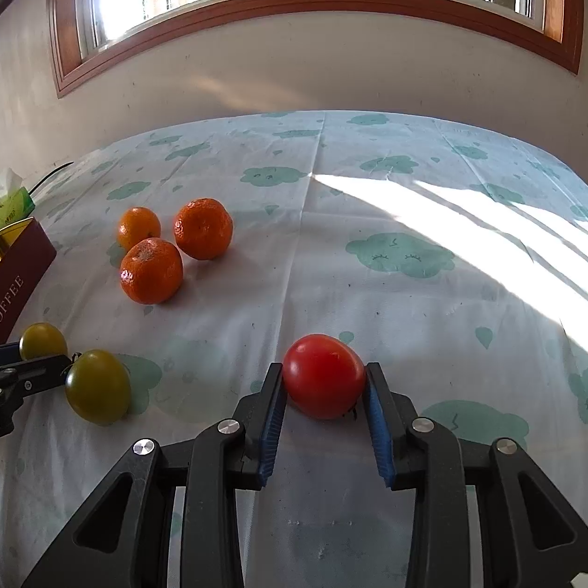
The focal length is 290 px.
Estimate the width of the red tomato at pixel (323,374): is it below 10 mm?
A: No B: Yes
A
What is the depth of the cloth at pixel (453,252) relative to the green fruit at pixel (98,384), as seen from the camera: closer or farther?
A: closer B: farther
B
Seen from the camera, does the red tomato at pixel (323,374) have to move closer or farther to get over to the cloth at pixel (453,252)?
A: farther B: closer
A
To reach the cloth at pixel (453,252), does the red tomato at pixel (323,374) need to go left or right, judging by the image?
A: right B: left
A
The green fruit at pixel (98,384): which way does the cloth at pixel (453,252) have to move to get there, right or left?
A: right B: left
B
Using the red tomato at pixel (323,374) as the origin, is the cloth at pixel (453,252) up or down along the image's vertical axis?
A: down B: up
B
